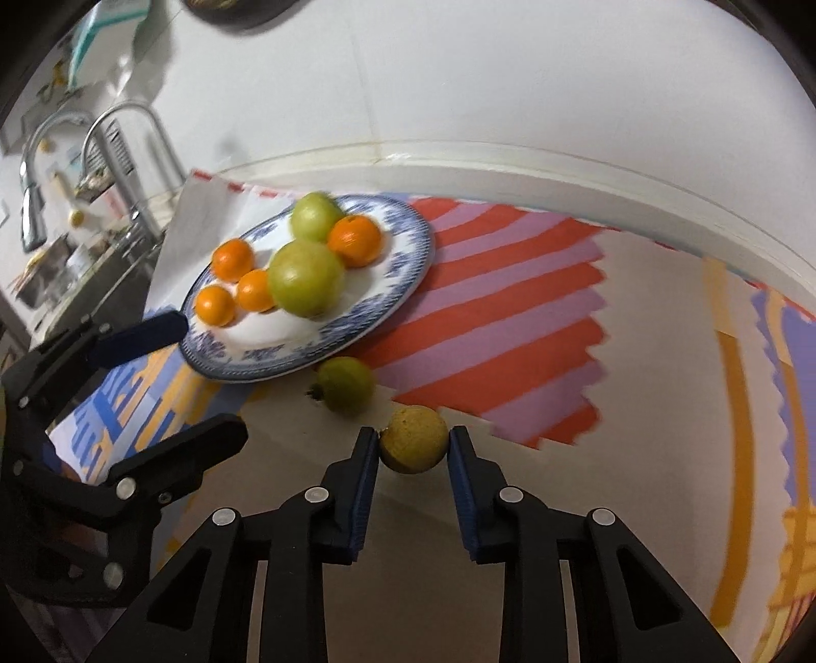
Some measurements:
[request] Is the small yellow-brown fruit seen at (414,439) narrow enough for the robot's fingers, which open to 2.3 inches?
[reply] Yes.
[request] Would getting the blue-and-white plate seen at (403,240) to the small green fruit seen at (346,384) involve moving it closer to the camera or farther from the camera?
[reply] Closer.
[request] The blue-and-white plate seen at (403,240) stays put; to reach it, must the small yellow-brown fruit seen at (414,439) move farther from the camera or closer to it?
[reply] Farther.
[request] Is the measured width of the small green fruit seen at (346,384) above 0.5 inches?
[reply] Yes.
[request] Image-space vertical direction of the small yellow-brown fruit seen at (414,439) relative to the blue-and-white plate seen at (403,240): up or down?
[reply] Down.
